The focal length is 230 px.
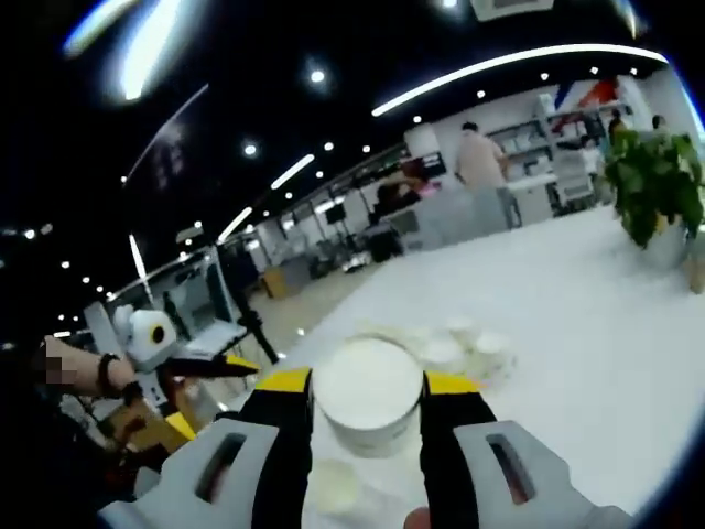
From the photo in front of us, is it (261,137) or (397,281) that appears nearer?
(397,281)

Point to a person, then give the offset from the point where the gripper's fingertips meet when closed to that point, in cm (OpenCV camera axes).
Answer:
(478, 160), offset (110.6, -111.3, 179.1)

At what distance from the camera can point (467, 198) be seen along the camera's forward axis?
1.029 metres

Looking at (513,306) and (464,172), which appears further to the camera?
(464,172)

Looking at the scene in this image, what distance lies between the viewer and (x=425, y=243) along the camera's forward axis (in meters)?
1.211

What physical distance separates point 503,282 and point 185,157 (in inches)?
37.46

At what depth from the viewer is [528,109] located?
295.8 centimetres

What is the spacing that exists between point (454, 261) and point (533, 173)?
4.313m

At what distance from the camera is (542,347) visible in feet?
0.950

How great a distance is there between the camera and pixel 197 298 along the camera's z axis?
453.0 centimetres

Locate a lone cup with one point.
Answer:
(333,483)

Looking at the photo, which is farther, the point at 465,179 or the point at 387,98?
the point at 387,98

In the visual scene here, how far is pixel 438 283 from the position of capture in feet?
2.439

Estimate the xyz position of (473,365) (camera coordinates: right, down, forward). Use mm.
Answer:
(153, 137, 285)

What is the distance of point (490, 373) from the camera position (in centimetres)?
26.1

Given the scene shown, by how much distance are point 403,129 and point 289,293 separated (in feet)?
14.824

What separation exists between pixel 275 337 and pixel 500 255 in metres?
3.090

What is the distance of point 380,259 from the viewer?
4.625 meters

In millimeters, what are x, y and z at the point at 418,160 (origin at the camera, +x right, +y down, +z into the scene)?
(701, -1413, 2776)
